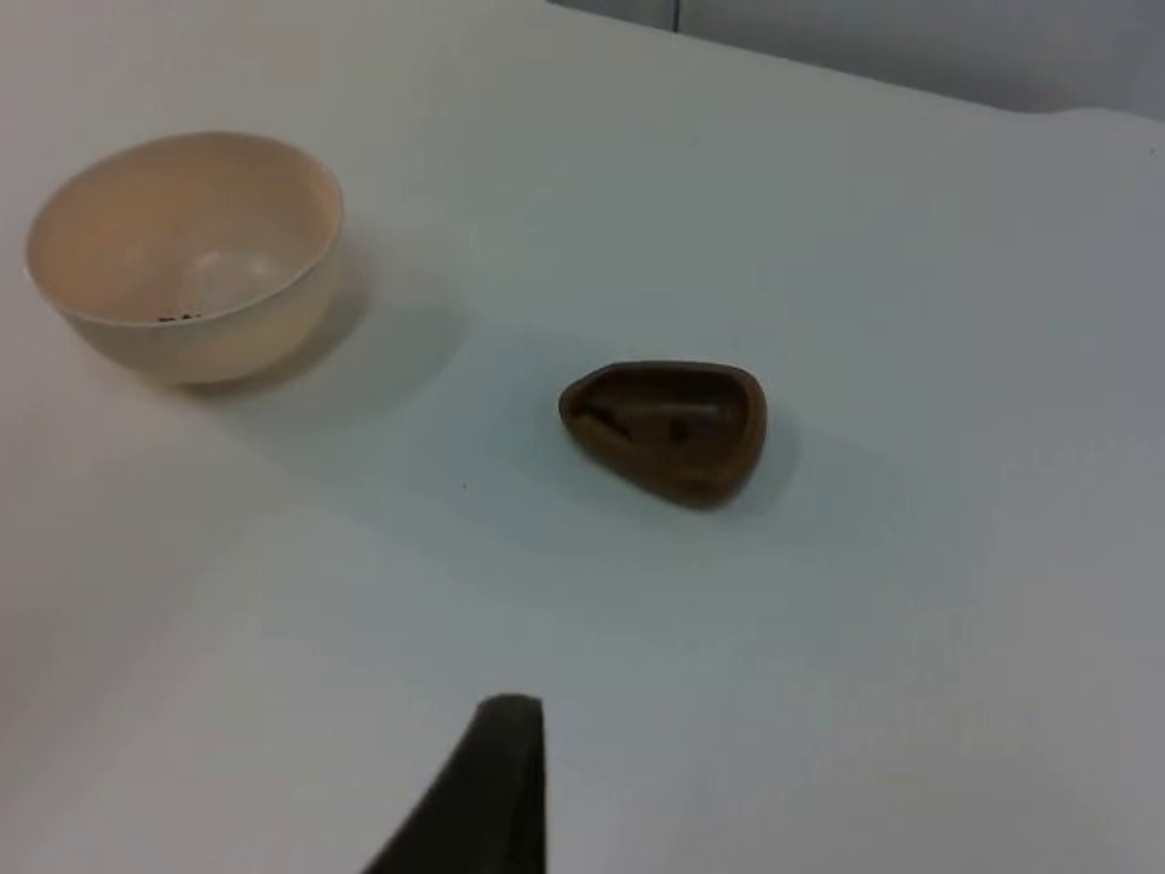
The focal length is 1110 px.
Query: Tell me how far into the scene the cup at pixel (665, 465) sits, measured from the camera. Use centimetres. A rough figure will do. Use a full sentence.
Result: The z-distance from the camera to the cup at pixel (665, 465) is 48 centimetres.
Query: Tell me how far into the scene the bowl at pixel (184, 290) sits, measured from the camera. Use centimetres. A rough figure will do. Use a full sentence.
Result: The z-distance from the camera to the bowl at pixel (184, 290) is 59 centimetres.
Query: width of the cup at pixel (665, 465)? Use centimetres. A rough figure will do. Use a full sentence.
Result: From the image, the width of the cup at pixel (665, 465) is estimated at 9 centimetres.
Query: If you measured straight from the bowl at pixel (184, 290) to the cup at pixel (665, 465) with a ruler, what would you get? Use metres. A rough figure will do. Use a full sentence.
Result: In the real scene, the bowl at pixel (184, 290) and the cup at pixel (665, 465) are separated by 0.28 metres, point to point.
